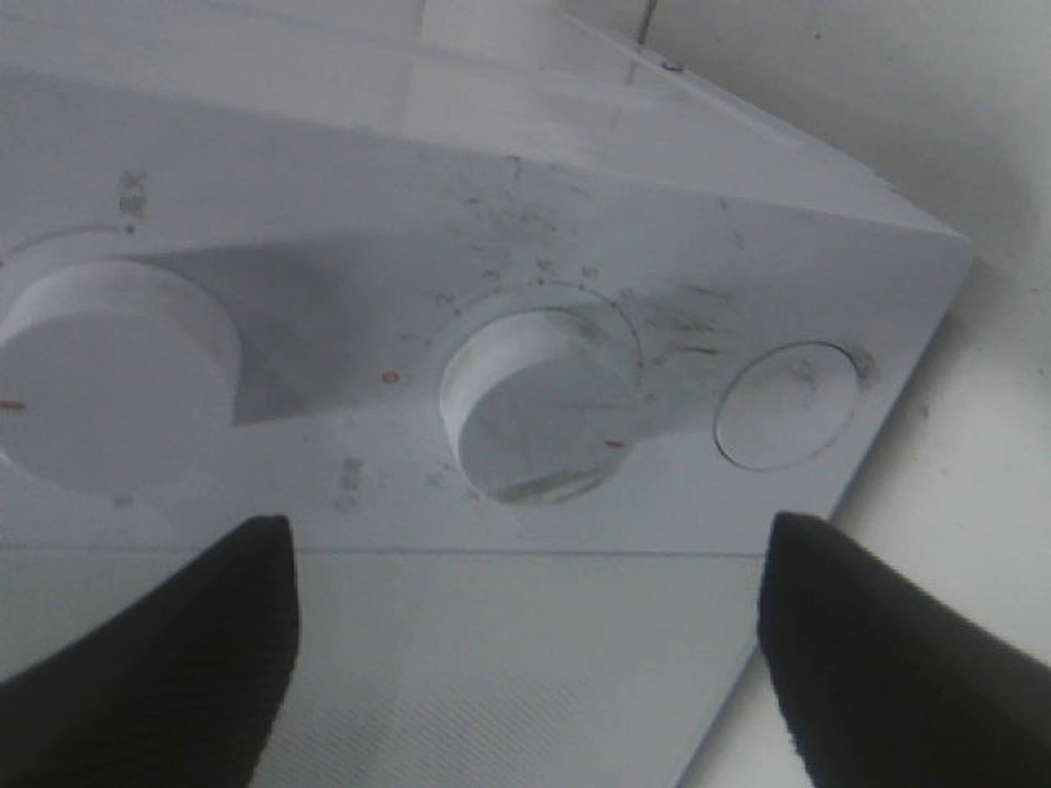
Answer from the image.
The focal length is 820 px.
object width the round button (cm): 3.5
